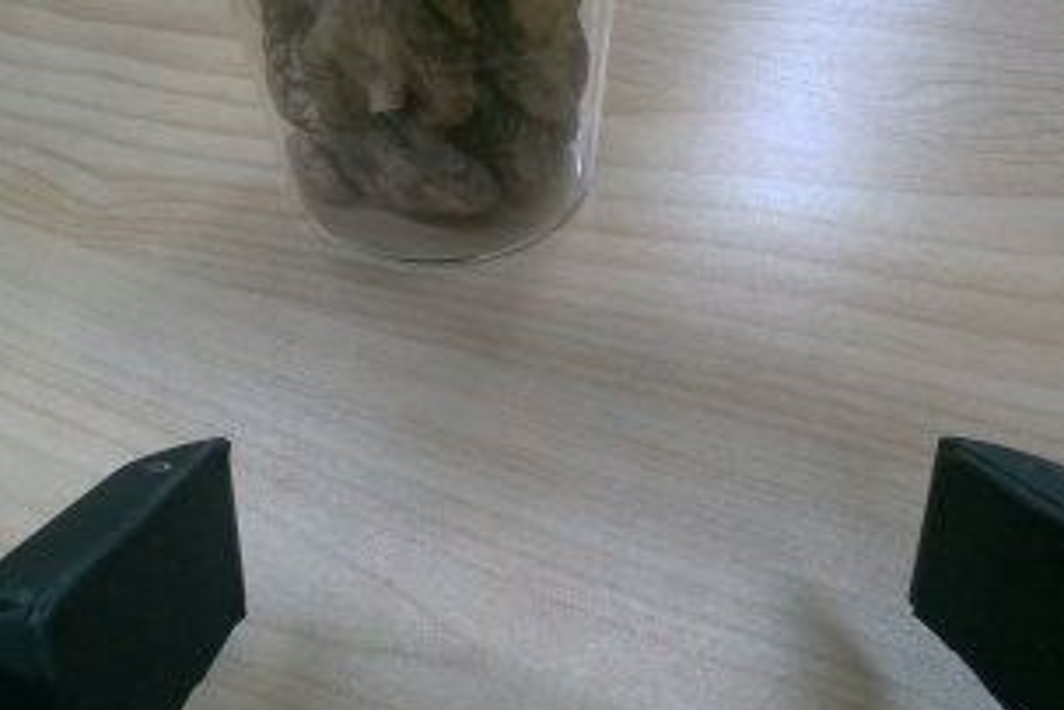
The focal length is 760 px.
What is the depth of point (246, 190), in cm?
15.7
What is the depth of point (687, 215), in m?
0.15
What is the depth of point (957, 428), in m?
0.13
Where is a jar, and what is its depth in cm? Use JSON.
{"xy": [435, 96], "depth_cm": 11.8}
